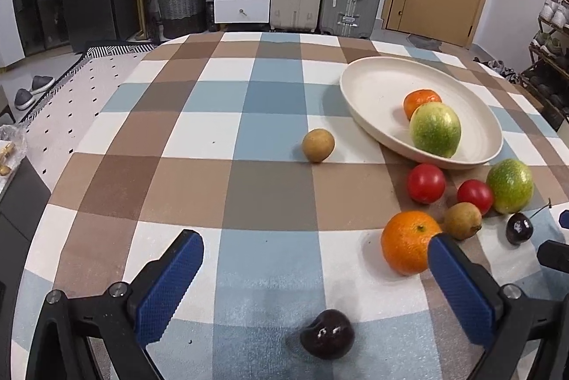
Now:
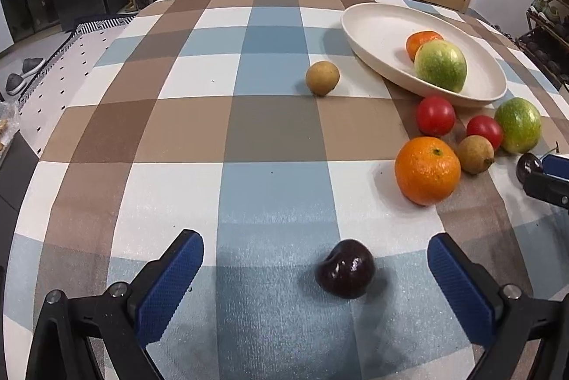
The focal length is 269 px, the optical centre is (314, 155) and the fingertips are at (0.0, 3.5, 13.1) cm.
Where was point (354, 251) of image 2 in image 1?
[336, 321]
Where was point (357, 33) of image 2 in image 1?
[355, 94]
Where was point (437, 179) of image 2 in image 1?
[418, 255]
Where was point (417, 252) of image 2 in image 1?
[397, 317]
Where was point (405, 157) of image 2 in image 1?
[391, 232]
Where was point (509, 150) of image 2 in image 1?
[499, 211]
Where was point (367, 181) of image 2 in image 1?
[355, 251]
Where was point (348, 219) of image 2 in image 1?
[334, 287]
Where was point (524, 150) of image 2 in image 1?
[514, 210]
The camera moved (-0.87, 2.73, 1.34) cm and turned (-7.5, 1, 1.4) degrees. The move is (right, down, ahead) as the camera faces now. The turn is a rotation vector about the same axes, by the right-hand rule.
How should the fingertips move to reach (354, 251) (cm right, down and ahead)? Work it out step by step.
Match in image 1: (336, 321)
Lens distortion: too large to triangulate
Depth by eye: about 12.9 cm
Right of the camera: about 2.1 cm
Down from the camera: about 4.9 cm
Offset = (right, down, depth) - fingertips = (2.1, 4.9, 12.9) - (0.0, 3.5, 13.1) = (2.1, 1.4, -0.2) cm
Between the fingers? maybe
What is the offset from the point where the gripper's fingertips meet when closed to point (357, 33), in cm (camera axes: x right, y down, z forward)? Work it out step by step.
Match in image 1: (355, 94)
Lens distortion: too large to triangulate
Depth by eye: about 31.0 cm
Right of the camera: about 5.4 cm
Down from the camera: about -15.2 cm
Offset = (right, down, depth) - fingertips = (5.4, -15.2, 31.0) - (0.0, 3.5, 13.1) = (5.4, -18.7, 17.9) cm
Between the fingers? no
